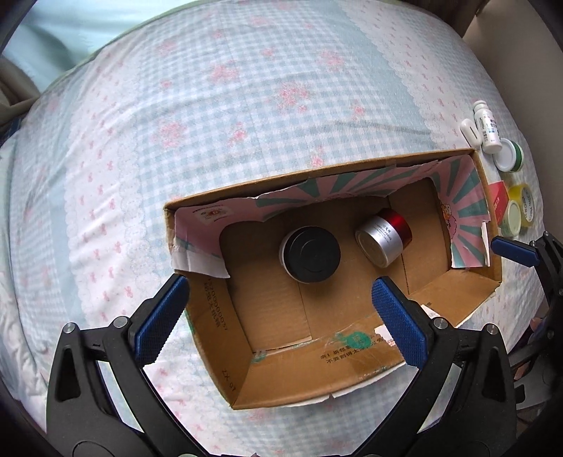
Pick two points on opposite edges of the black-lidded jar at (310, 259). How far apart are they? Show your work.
Physical size ~ 5.0 cm
Opposite edges: (307, 226), (312, 282)
Size in the image = sqrt((312 - 307)**2 + (282 - 226)**2) = 56 px
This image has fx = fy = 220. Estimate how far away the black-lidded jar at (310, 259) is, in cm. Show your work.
Depth = focal length * physical size / size in the image = 220 * 5.0 / 56 = 19.6 cm
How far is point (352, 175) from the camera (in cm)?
15.9
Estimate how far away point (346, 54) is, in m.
0.27
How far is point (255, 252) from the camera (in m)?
0.22
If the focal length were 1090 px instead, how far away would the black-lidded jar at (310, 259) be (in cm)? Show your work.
Depth = focal length * physical size / size in the image = 1090 * 5.0 / 56 = 97.3 cm
